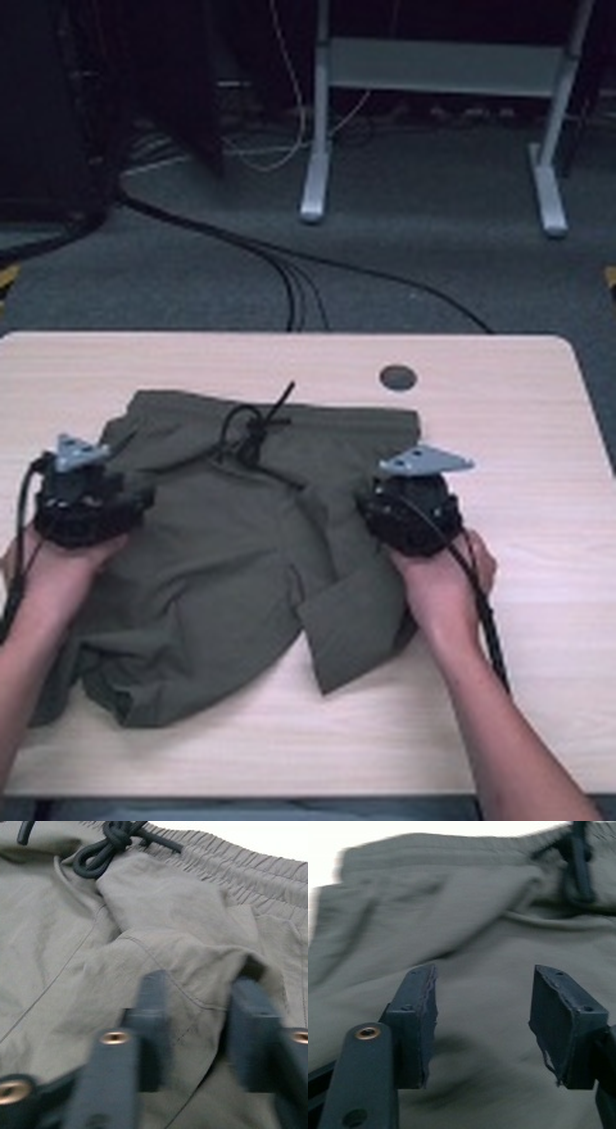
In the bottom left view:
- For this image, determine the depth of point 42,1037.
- around 13.9 centimeters
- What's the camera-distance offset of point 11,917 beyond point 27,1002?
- around 4.7 centimeters
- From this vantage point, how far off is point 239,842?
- around 27.2 centimeters
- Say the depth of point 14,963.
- around 18.3 centimeters
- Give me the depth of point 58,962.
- around 17.9 centimeters
